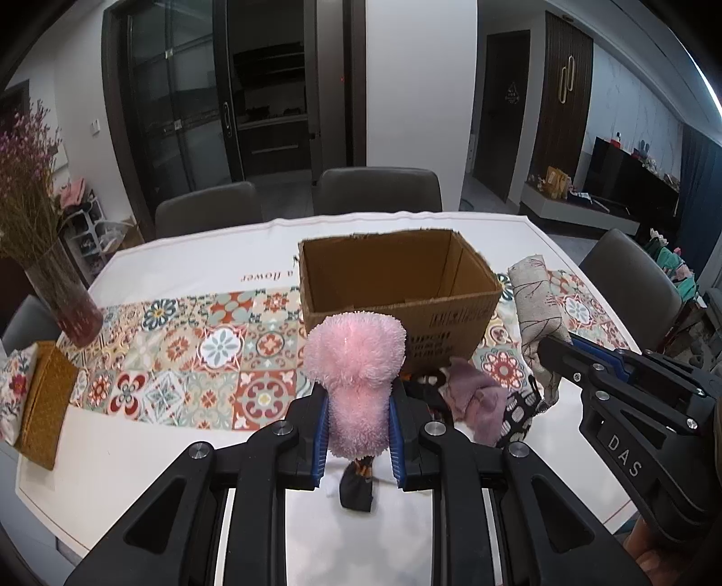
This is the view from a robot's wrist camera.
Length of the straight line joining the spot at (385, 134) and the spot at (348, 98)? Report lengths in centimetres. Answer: A string stretched from the spot at (385, 134) to the spot at (348, 98) would measure 29.8 cm.
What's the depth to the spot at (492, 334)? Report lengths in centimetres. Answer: From the lens, the spot at (492, 334) is about 44.9 cm away.
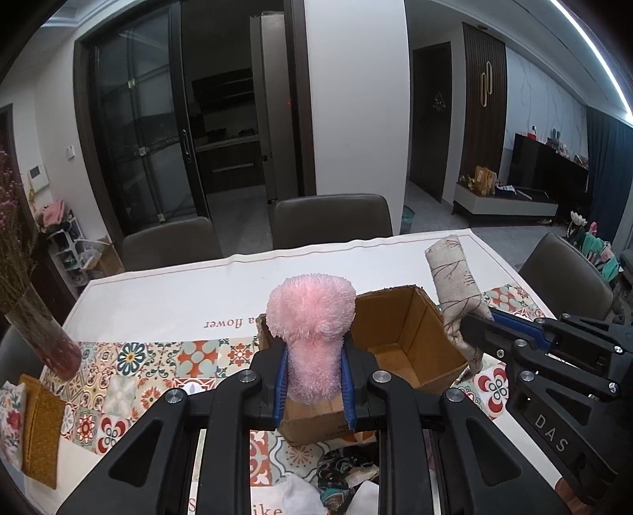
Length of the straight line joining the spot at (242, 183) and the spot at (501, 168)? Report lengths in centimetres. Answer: A string stretched from the spot at (242, 183) to the spot at (501, 168) would measure 350.4 cm.
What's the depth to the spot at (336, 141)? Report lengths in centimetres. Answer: From the lens, the spot at (336, 141) is about 126.2 cm away.
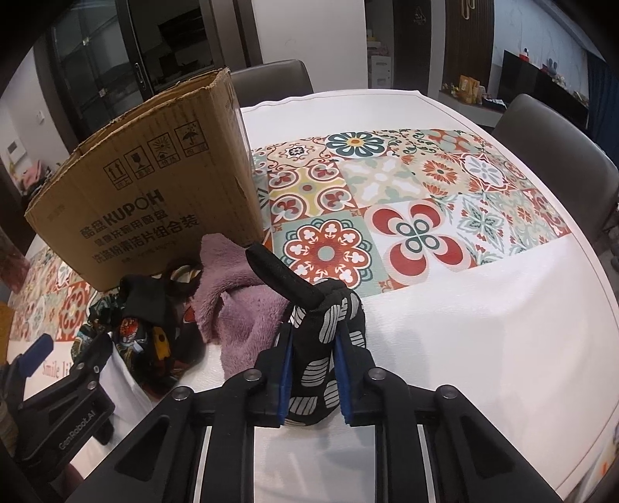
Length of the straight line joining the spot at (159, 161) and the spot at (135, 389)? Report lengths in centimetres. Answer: A string stretched from the spot at (159, 161) to the spot at (135, 389) would measure 15.4 cm.
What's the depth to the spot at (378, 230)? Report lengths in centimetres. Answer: From the lens, the spot at (378, 230) is about 22.4 cm away.
